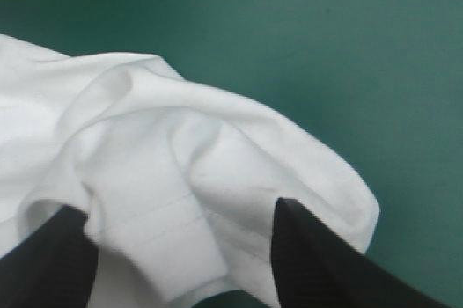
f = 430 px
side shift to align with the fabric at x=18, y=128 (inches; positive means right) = -2.7
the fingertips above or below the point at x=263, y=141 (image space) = below
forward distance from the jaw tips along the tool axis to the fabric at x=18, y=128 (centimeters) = 6.0
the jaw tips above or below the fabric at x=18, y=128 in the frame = below
